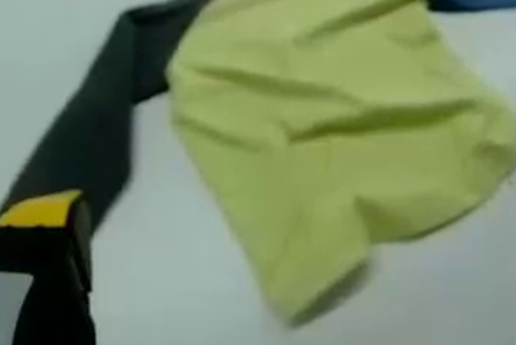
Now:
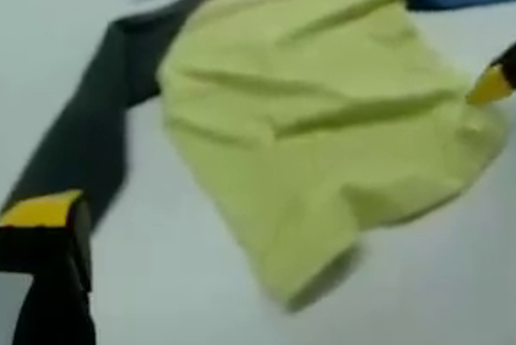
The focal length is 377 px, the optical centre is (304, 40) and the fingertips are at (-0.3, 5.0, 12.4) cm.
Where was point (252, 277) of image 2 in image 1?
[257, 289]
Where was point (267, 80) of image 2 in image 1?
[282, 80]
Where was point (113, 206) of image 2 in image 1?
[116, 206]
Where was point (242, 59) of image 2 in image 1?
[257, 56]
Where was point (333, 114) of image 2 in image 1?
[349, 119]
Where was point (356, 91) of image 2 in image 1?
[373, 95]
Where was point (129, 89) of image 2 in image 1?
[136, 84]
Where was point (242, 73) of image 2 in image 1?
[256, 72]
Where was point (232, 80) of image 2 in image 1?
[245, 79]
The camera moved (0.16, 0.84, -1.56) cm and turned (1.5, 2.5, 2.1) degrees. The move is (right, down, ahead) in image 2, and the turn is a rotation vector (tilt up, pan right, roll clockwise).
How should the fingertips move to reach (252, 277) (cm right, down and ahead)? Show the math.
In image 1: (257, 289)
Lens distortion: too large to triangulate
Estimated depth ≈ 20.4 cm
Right of the camera ≈ -3.3 cm
Down from the camera ≈ 15.1 cm
Offset = (right, down, depth) - fingertips = (-3.3, 15.1, 20.4) - (-0.3, 5.0, 12.4) = (-3.0, 10.1, 8.0) cm
If I closed now, would that point be between the fingertips? no
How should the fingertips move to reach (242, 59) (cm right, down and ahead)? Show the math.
In image 1: (257, 56)
Lens distortion: small
Corrected for the turn = (257, 56) rotated by (-1.5, -2.5, -2.1) degrees = (241, 68)
Disparity in y = 68 - 59 = 9 px, too small to triangulate
Estimated depth ≈ 37.7 cm
Right of the camera = (x - centre x) · depth / focal length = (242 - 304) · 37.7 / 377 = -6.2 cm
Down from the camera = (y - centre y) · depth / focal length = (59 - 40) · 37.7 / 377 = 1.9 cm
Offset = (right, down, depth) - fingertips = (-6.2, 1.9, 37.7) - (-0.3, 5.0, 12.4) = (-5.9, -3.1, 25.3) cm
If I closed now, would that point be between the fingertips? no
